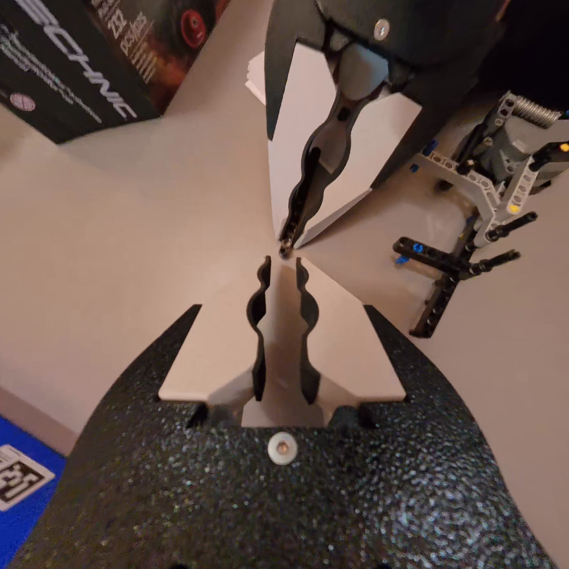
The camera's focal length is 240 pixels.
- What depth would a depth sensor at the camera report for the dark printed box at (77, 61)? A rough figure will do.
- About 144 millimetres from the camera.
- i need the depth for pixel (356, 196)
A rough figure will do.
- The camera is 139 millimetres from pixel (356, 196).
- The white marker sticker at (18, 483) and pixel (439, 403): which one is nearer to the camera?
- It's pixel (439, 403).
- Is the pin at (284, 252) at less than 300 millimetres from the camera?
- Yes
- Between the pale table at (123, 246) and pixel (145, 399), what's closest to the camera?
- It looks like pixel (145, 399) is nearer.
- please estimate depth for pixel (105, 364)
A rough figure will do.
- Around 179 millimetres.
- Is the distance from the camera to pixel (558, 503) smaller than the distance from the camera to pixel (128, 448)?
- No
- What's the depth of pixel (102, 243) in this frame? A rough figure will do.
- Depth: 187 millimetres.
